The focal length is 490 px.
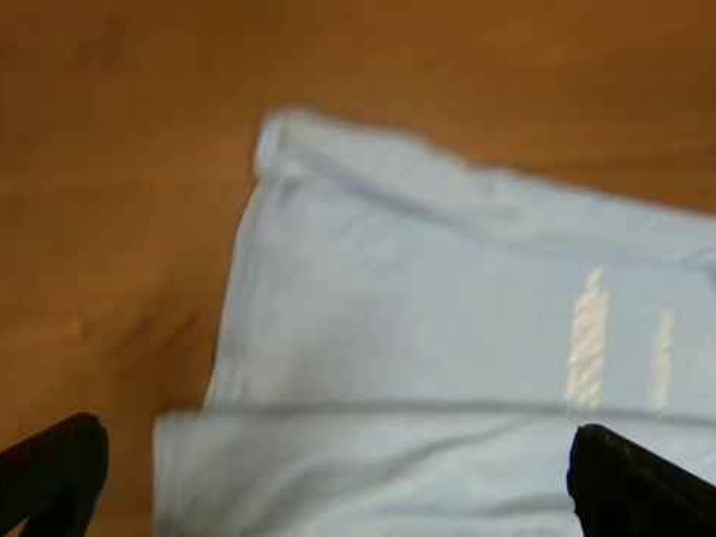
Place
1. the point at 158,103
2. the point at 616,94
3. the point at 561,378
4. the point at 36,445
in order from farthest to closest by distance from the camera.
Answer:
the point at 616,94 > the point at 561,378 > the point at 158,103 > the point at 36,445

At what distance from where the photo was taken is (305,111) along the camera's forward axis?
341mm

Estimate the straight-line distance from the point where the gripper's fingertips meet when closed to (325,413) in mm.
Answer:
230

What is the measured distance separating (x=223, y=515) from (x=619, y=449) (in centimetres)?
28.0

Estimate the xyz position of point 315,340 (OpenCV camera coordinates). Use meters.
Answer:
(-0.028, 0.048, 0.321)

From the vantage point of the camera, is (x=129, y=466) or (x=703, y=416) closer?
(x=129, y=466)

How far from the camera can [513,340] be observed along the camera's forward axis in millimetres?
345

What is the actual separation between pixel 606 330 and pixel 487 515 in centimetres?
15.7

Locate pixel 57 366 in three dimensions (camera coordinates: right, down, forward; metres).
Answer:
(-0.187, 0.061, 0.292)

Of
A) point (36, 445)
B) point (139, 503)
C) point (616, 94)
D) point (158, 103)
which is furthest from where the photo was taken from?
point (616, 94)

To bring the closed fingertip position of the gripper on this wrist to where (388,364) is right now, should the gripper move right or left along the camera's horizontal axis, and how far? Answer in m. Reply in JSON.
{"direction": "right", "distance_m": 0.025}

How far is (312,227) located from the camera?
0.331m

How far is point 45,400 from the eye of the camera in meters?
0.288

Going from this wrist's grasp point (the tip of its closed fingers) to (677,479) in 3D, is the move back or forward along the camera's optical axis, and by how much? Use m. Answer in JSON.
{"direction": "back", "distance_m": 0.024}

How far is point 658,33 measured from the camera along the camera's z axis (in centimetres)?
40.0

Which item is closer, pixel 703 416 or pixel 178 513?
pixel 178 513

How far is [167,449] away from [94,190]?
0.568 feet

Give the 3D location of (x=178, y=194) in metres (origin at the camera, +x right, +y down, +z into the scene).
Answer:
(-0.120, -0.049, 0.318)

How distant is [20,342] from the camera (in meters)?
0.290

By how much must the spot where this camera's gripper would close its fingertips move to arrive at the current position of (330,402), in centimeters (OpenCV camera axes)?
(-1.4, 5.4, 22.3)

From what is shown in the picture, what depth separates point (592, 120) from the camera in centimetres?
37.9

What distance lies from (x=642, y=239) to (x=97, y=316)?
391mm

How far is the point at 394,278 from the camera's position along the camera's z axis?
0.336 meters

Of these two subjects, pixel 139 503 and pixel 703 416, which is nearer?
pixel 139 503

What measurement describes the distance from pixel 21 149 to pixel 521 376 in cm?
36.8

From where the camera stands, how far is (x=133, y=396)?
0.297 metres

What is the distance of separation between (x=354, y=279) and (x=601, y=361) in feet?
0.623
